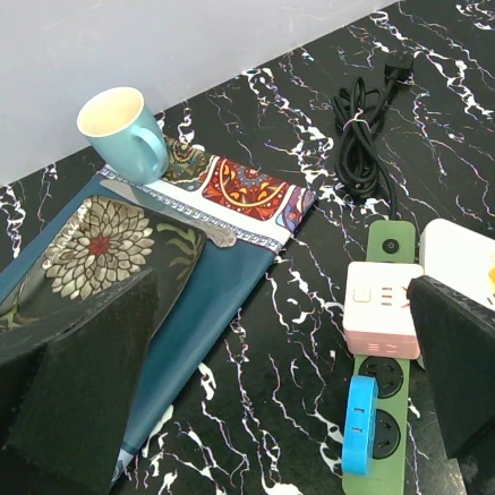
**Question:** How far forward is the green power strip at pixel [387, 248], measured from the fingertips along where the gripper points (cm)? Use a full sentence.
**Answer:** The approach depth from the fingertips to the green power strip at pixel [387, 248] is about 18.1 cm.

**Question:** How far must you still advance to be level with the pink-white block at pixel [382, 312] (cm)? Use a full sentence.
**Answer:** To be level with the pink-white block at pixel [382, 312], the gripper must still advance 8.6 cm.

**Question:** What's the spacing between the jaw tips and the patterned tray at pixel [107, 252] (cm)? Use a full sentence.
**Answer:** Right now, the patterned tray at pixel [107, 252] is 42.6 cm from the gripper tips.

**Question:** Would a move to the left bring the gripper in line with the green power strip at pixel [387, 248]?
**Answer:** No.

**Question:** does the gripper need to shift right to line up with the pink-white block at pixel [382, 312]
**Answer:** Yes.

